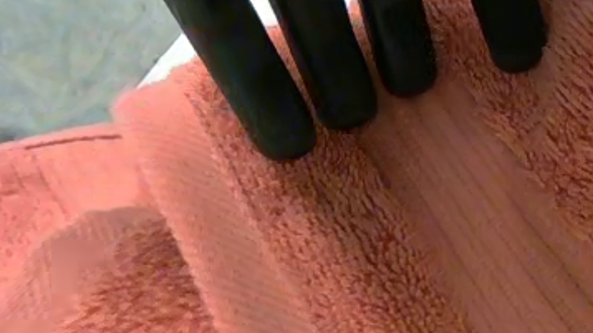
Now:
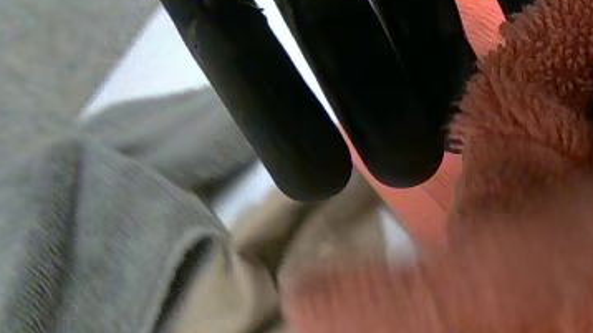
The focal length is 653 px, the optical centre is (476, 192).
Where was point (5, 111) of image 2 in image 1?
[6, 130]
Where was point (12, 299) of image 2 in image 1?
out of view
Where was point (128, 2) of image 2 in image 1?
[156, 15]
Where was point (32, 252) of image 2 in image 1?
out of view
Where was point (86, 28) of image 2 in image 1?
[107, 42]
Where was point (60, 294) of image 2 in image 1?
out of view
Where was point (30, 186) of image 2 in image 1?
out of view
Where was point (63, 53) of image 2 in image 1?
[78, 68]
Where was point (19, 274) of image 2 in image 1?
out of view
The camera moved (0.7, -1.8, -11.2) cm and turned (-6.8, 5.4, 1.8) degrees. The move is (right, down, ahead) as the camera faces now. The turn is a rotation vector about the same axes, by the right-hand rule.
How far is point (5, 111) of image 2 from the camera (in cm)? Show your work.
Same point in image 1: (6, 130)
Lens distortion: too large to triangulate
Estimated depth ≈ 53.1 cm
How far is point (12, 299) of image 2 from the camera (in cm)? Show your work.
Same point in image 1: out of view, so can't triangulate
Estimated depth ≈ 28.1 cm
